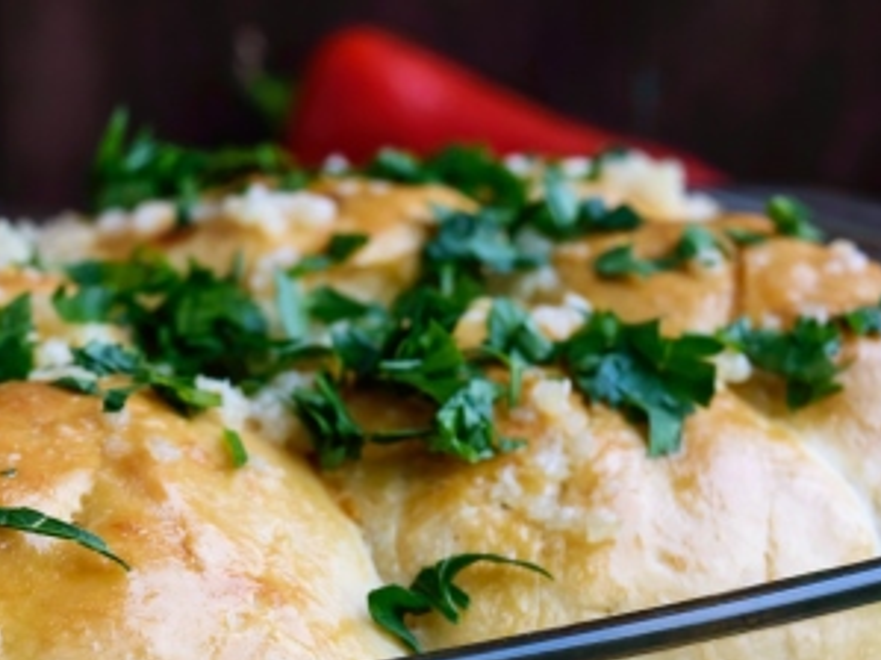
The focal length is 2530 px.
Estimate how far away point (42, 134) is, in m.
0.611
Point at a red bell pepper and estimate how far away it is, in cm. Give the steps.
Location: (428, 107)
Opposite edges: (302, 86), (723, 178)
Size in the image = sqrt((723 - 302)^2 + (178 - 86)^2) = 431 px
Physical size: about 9.9 cm
Depth = focal length * physical size / size in the image = 2530 * 9.9 / 431 = 58.1 cm
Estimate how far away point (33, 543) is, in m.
0.264
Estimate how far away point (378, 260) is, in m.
0.349
